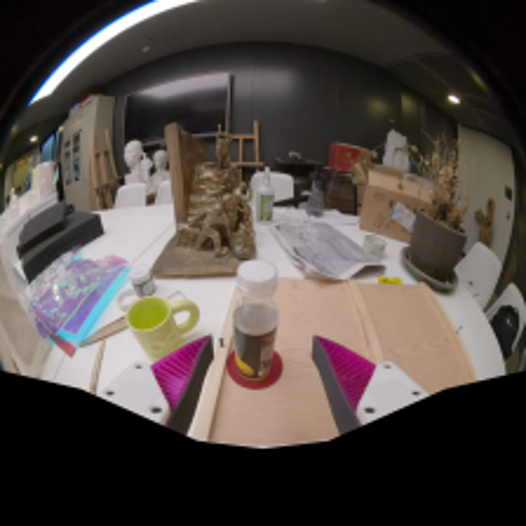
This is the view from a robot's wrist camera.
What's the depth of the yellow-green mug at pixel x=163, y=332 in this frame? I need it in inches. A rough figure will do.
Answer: 10 inches.
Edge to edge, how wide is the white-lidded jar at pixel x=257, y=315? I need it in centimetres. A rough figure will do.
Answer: 5 centimetres.
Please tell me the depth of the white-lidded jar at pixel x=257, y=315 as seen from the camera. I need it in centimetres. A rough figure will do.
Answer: 21 centimetres.
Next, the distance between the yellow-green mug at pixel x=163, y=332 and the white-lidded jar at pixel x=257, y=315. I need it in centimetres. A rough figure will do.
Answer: 15 centimetres.
